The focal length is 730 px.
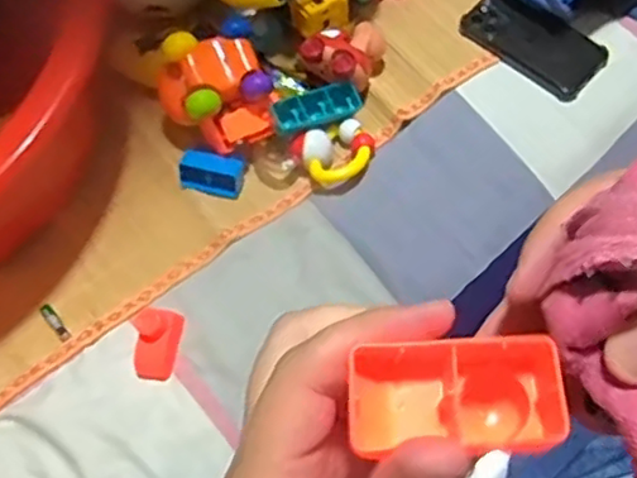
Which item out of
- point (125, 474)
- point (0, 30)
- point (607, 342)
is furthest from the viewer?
point (0, 30)

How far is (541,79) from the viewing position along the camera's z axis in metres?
0.730

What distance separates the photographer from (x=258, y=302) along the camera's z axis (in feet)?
2.220

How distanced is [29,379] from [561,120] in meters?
0.560

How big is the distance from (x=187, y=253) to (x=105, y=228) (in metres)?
0.097

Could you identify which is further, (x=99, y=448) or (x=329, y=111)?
(x=329, y=111)

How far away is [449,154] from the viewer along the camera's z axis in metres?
0.718

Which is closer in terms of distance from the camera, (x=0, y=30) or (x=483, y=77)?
(x=483, y=77)

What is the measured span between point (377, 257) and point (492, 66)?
0.233m

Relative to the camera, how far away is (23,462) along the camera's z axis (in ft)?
2.096

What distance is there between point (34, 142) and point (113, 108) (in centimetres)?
15.8

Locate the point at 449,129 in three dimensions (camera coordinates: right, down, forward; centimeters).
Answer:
(13.2, -10.9, 72.6)

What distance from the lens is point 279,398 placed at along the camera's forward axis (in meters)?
0.205

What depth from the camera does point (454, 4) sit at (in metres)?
0.782

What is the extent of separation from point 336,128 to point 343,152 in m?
0.025

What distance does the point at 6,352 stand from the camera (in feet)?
2.283

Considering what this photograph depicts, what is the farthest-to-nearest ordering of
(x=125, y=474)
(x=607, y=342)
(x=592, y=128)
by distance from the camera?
1. (x=592, y=128)
2. (x=125, y=474)
3. (x=607, y=342)

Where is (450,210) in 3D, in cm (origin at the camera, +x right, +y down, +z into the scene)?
(12.8, -2.7, 69.8)

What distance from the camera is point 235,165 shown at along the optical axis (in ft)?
2.397

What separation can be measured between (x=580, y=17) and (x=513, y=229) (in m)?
0.260

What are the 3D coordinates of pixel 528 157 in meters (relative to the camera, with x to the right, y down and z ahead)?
(0.208, -0.081, 0.707)

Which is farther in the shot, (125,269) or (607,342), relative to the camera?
(125,269)

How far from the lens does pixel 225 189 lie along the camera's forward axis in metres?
0.726
